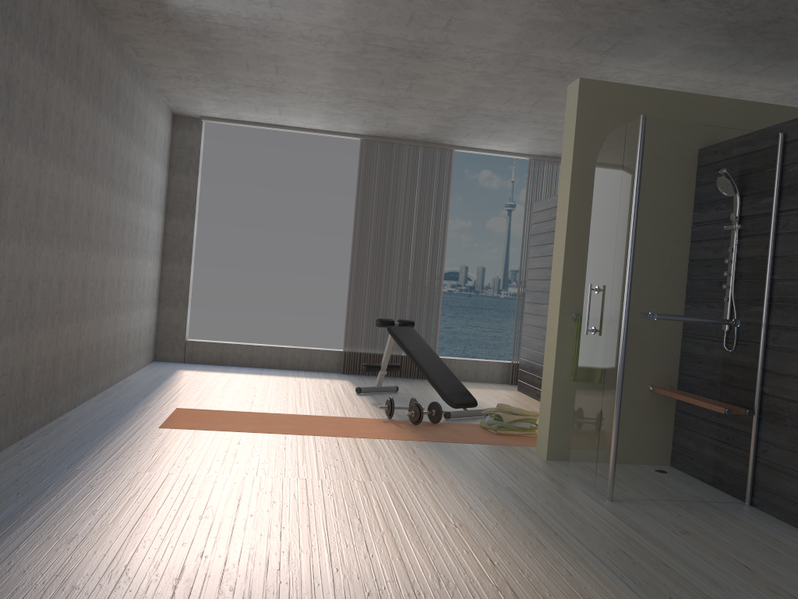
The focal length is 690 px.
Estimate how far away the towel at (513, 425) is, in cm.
543.5
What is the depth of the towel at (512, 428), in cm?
541.5
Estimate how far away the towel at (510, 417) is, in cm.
544.8
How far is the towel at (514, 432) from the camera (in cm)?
541.1
